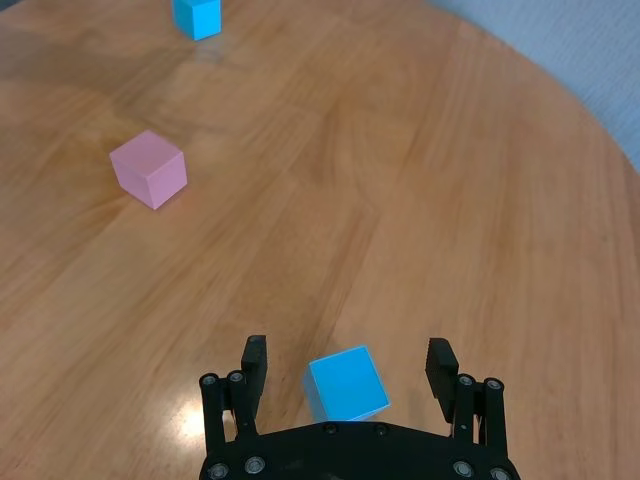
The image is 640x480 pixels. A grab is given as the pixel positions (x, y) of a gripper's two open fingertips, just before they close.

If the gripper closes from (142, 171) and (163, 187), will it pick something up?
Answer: No

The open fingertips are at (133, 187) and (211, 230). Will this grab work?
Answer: No

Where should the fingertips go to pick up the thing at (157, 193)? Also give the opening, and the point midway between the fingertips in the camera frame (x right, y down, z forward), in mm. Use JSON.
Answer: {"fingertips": [[101, 202], [185, 149]], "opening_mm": 67, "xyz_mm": [-113, -44, 257]}

